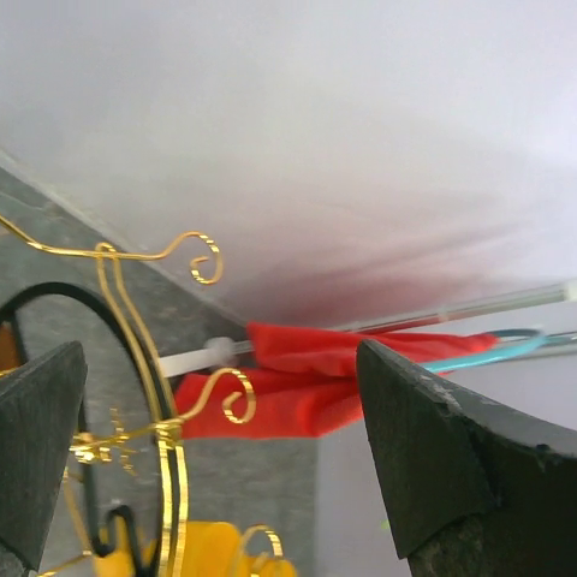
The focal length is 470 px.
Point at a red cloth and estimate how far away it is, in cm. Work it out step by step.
Pixel: (304, 381)
Endpoints: (340, 332), (340, 426)
Span in the image = 426 - 332 = 94 px
Real span ≈ 11.2 cm
Distance from the camera = focal length · real span / span in the image = 470 · 11.2 / 94 = 56.0 cm
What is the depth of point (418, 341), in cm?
56.6
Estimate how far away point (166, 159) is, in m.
0.53
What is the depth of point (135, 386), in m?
0.65
